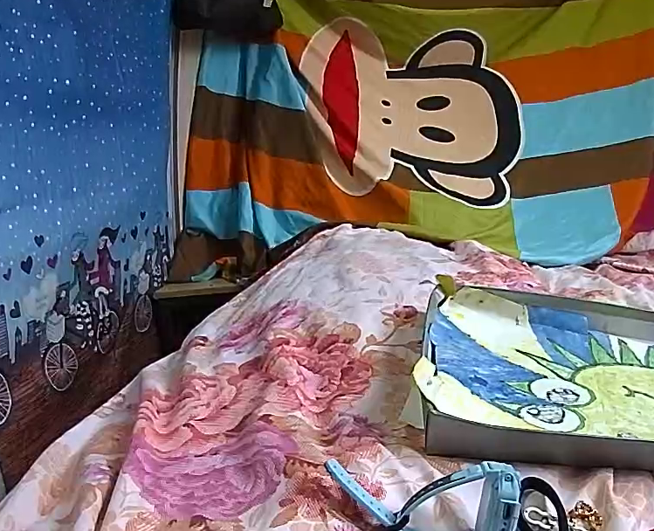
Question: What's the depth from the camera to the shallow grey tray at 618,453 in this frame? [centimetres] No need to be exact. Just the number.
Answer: 31

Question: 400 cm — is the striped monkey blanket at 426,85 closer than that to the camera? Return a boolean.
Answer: True

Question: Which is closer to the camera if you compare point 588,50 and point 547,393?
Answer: point 547,393

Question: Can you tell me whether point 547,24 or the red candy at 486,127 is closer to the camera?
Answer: Not in view

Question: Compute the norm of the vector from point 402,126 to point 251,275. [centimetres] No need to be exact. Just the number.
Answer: 66

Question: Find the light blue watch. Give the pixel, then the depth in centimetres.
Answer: 478,519, 26 cm

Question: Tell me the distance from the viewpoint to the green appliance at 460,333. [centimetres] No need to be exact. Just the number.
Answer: No green appliance in view

